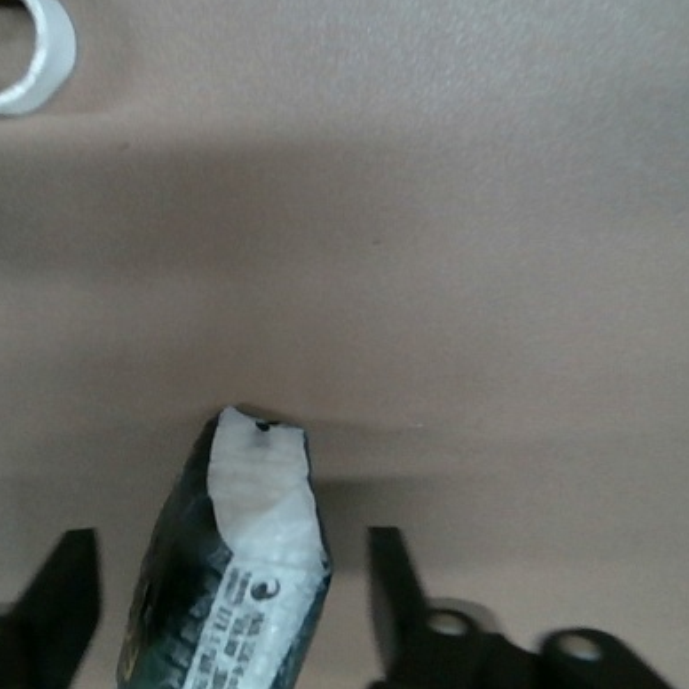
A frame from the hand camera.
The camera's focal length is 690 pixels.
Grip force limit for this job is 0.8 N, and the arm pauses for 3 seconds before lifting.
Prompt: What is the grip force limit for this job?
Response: The grip force limit is 0.8 N.

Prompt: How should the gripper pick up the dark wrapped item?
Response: Close the jaws gently on both of its sides so the wrapping doesn't get crushed or torn.

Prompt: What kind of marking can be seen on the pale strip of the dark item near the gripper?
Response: It has rows of small dark printed text along with a little round symbol.

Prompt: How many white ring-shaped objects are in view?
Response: There is one, partly cut off at the top left corner.

